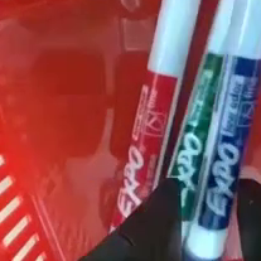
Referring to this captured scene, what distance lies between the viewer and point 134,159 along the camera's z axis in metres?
0.114

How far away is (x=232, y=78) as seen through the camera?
0.330 ft

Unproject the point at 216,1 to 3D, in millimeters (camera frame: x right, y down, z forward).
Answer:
(23, -34, 106)

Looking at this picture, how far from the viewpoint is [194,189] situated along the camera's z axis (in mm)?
113

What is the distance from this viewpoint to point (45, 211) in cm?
13.4

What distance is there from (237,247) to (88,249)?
4.9 cm

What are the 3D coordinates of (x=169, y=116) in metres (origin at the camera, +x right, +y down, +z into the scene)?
(0.011, -0.004, 0.110)

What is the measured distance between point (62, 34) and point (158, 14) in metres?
0.028

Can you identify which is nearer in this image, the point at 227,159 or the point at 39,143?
the point at 227,159

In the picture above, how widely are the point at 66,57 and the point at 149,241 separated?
0.219ft

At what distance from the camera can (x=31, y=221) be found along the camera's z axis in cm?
13.1

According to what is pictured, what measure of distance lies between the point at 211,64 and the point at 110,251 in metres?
0.056

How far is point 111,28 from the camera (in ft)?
0.376

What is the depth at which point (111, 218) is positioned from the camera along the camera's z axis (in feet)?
0.433

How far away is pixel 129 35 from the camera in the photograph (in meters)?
0.115

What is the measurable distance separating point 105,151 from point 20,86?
0.103 feet

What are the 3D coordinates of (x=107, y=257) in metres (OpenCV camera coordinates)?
(-0.003, 0.020, 0.065)

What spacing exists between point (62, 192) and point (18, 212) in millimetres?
14

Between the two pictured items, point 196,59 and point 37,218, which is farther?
point 37,218

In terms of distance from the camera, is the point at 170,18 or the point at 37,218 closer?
the point at 170,18

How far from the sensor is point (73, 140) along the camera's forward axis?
0.127 meters
